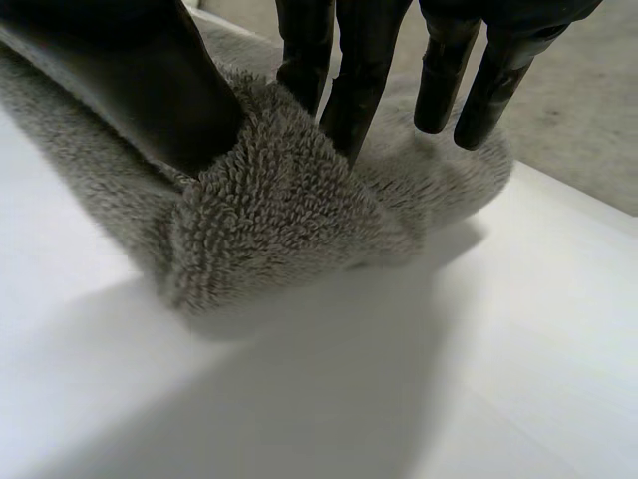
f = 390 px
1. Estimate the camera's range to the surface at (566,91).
0.539 m
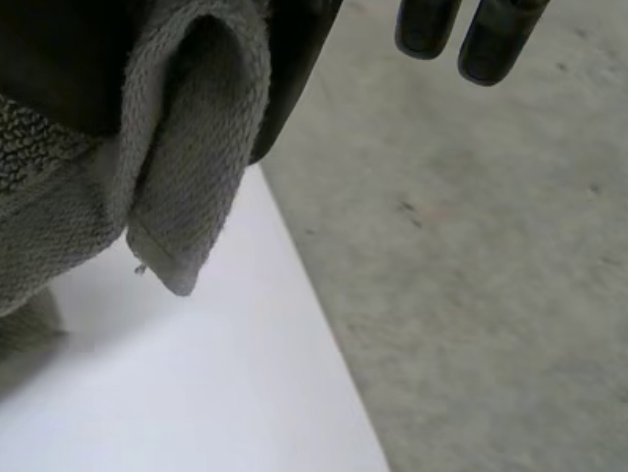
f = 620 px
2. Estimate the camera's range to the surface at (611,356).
0.527 m
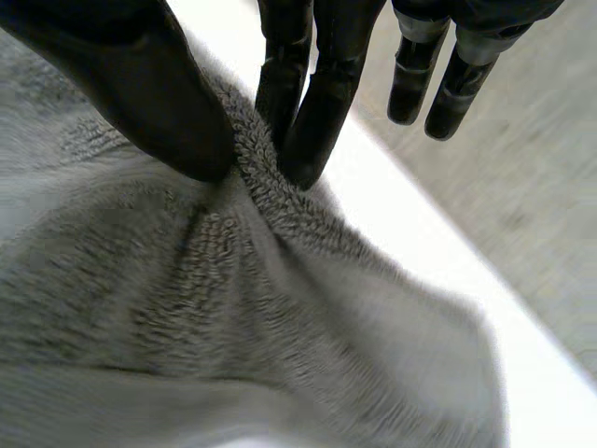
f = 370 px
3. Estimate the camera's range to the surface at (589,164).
0.478 m
